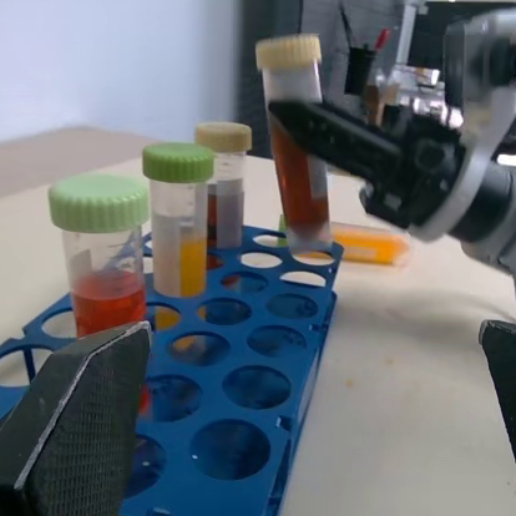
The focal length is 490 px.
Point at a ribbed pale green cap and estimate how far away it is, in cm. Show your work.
Position in the image: (91, 203)
Endpoints: (50, 203), (147, 203)
Span in pixels = 147 - 50 = 97 px
Physical span ≈ 3.3 cm
Depth = focal length × physical span / span in pixels = 490 × 3.3 / 97 = 16.7 cm
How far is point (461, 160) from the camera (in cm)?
25.4
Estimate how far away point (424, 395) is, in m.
0.271
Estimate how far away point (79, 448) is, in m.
0.068
